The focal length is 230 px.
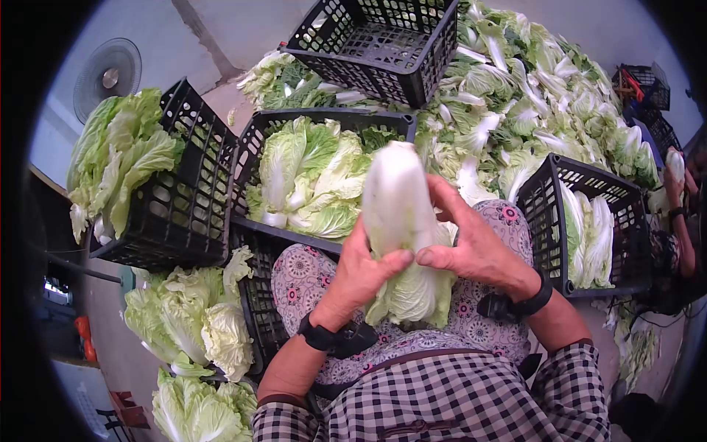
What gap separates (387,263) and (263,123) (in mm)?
579

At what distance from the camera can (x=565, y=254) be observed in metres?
0.34

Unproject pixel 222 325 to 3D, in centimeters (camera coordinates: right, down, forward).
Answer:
(-26.6, 17.9, 31.0)

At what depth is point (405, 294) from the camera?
26.2cm

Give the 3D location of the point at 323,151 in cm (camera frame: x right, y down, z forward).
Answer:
(-12.5, -18.9, 54.4)

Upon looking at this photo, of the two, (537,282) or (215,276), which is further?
(215,276)

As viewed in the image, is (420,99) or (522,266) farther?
(420,99)

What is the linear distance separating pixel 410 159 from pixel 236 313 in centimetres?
42.6

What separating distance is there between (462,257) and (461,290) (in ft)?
0.53

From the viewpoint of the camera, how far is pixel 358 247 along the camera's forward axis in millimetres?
246

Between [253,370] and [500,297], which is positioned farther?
[253,370]

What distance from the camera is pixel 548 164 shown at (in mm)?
416

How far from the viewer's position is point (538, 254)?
18.68 inches

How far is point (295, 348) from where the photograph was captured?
0.24 m

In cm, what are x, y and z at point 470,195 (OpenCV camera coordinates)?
(30.3, -9.2, 65.2)

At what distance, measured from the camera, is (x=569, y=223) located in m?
0.38

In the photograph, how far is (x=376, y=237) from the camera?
0.23 meters

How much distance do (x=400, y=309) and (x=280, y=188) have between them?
0.44 m

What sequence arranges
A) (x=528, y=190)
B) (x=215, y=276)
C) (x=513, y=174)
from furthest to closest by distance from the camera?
(x=513, y=174) > (x=528, y=190) > (x=215, y=276)

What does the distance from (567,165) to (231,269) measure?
84.1 cm

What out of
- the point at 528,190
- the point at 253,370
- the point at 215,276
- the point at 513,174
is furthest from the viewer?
the point at 513,174

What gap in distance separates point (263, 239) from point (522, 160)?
881 millimetres

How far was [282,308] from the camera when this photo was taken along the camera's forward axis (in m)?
0.37
